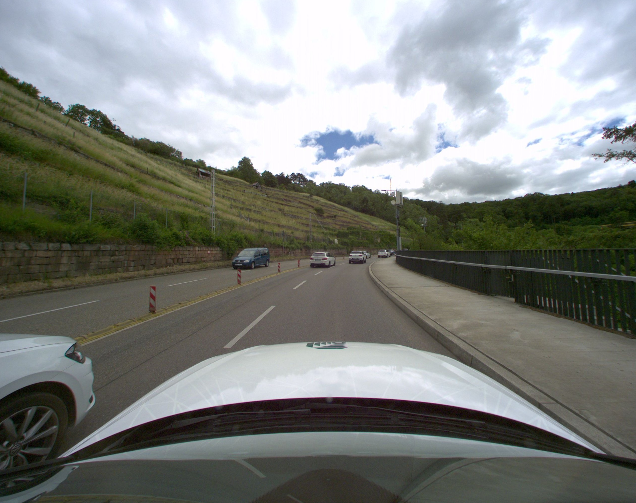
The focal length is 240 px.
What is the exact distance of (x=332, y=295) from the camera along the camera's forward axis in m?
8.60

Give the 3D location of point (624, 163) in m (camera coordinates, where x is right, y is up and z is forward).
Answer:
(11.41, 3.25, 8.79)

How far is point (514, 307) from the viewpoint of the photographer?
5400 mm

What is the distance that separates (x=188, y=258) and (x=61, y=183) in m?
7.64

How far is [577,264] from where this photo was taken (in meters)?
4.34

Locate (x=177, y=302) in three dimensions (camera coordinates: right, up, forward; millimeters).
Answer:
(-4359, -1557, 7652)

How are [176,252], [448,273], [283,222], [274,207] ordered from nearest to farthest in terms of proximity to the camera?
[448,273]
[176,252]
[283,222]
[274,207]

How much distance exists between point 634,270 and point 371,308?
458 cm

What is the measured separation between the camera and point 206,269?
1892 cm

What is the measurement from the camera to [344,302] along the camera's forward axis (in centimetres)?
731

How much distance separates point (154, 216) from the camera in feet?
59.2

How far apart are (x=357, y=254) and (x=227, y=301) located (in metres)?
22.4

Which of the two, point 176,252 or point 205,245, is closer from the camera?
point 176,252

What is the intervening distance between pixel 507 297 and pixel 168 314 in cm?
888

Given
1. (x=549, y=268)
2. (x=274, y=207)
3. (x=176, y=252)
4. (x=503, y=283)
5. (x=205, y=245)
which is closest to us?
(x=549, y=268)

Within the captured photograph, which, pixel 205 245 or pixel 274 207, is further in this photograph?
pixel 274 207

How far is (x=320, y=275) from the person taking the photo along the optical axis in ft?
51.2

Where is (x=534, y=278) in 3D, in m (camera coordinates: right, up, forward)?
(4.82, -0.60, 5.31)

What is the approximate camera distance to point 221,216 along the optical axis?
32.7 metres

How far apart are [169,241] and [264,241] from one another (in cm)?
1529

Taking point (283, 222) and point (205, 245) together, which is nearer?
point (205, 245)

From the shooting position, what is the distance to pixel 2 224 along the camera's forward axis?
8.75 meters

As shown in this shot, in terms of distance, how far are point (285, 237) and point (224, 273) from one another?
24.2 meters
